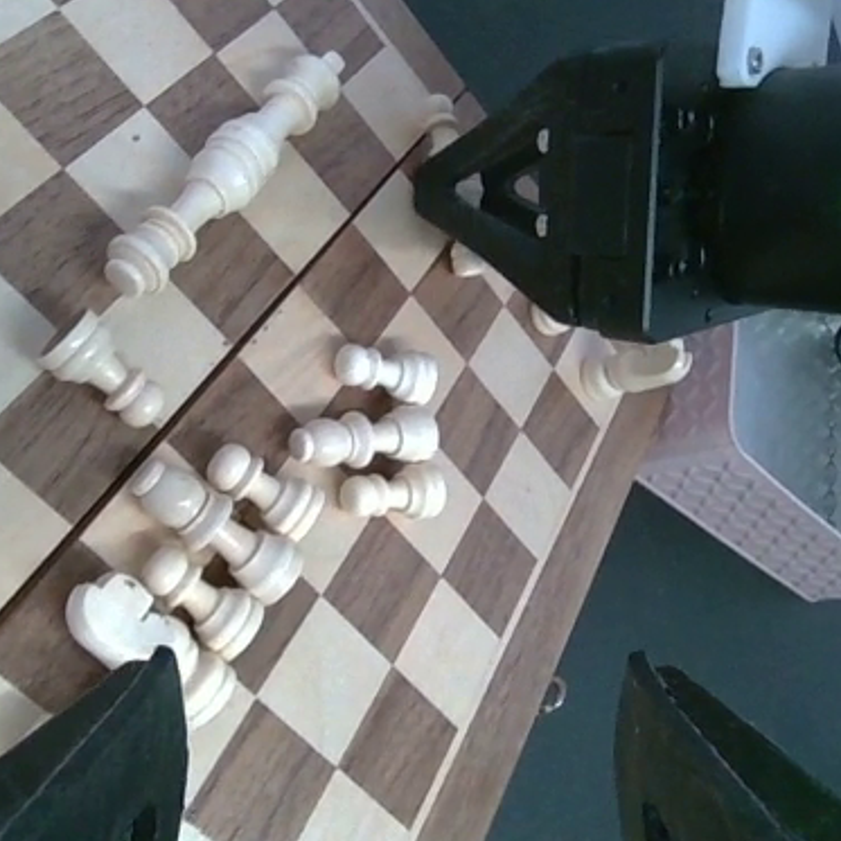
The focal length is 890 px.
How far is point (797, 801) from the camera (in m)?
0.06
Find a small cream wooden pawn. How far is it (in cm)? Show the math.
Pixel: (82, 355)
Edges: (64, 336), (150, 422)
Size in the image = sqrt((150 - 64)^2 + (422 - 336)^2) = 122 px
True size ≈ 2.7 cm
Distance = focal length * true size / size in the image = 890 * 2.7 / 122 = 19.7 cm
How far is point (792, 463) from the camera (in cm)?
45.8
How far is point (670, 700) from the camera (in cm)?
8.0
